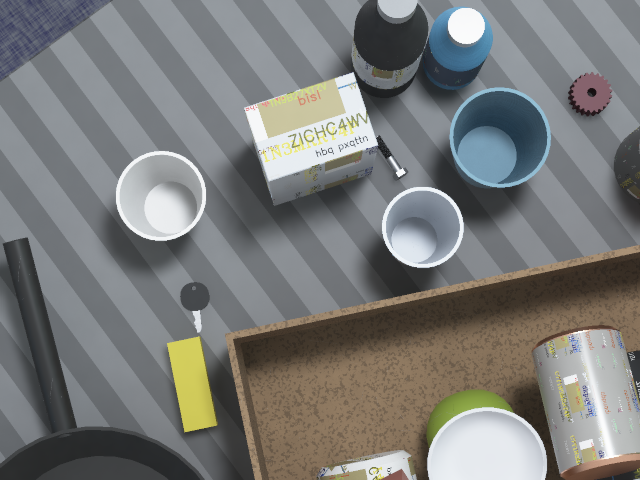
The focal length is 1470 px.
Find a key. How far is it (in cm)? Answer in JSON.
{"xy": [195, 300], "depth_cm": 130.8}
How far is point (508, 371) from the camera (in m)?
1.303
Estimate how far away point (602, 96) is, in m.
1.311
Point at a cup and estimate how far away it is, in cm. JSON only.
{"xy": [422, 227], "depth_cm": 131.4}
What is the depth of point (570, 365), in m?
1.156
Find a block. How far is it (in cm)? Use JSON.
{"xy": [192, 384], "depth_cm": 128.7}
